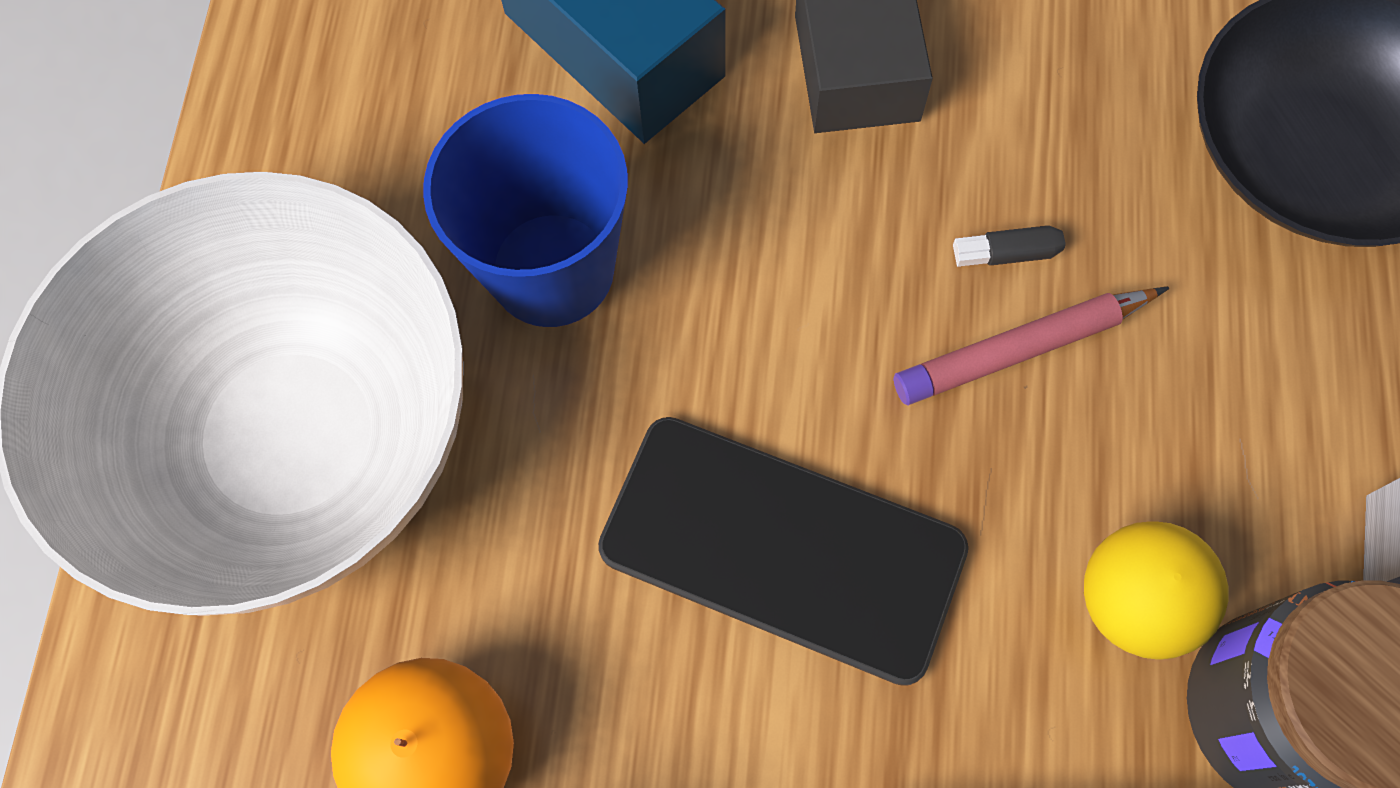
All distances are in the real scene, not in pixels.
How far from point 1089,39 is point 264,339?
1.426 feet

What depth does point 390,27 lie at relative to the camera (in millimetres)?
662

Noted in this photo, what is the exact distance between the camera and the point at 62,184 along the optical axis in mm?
1427

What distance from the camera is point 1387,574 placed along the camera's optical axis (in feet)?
1.765

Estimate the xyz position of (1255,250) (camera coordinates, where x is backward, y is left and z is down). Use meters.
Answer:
(-0.612, -0.266, -0.069)

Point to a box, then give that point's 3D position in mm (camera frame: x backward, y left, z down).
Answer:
(863, 62), at (-603, -77, -156)

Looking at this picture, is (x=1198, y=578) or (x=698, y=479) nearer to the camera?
(x=1198, y=578)

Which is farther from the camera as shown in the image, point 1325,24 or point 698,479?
point 1325,24

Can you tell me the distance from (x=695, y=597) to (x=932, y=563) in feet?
0.342

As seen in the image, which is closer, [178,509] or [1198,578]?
[1198,578]

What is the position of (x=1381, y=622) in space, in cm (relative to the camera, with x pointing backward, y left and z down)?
(-46.0, -24.5, 8.2)

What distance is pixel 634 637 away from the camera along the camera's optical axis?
1.829 feet

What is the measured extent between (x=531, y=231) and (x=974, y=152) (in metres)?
0.221

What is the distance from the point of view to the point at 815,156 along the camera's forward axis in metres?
0.632

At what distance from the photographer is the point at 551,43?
63.7 cm

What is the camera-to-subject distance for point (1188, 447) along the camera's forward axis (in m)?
0.581

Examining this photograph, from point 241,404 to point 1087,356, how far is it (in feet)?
1.291

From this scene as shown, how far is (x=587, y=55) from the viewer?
23.96 inches

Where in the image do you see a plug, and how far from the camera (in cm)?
(1009, 246), 60.1 cm
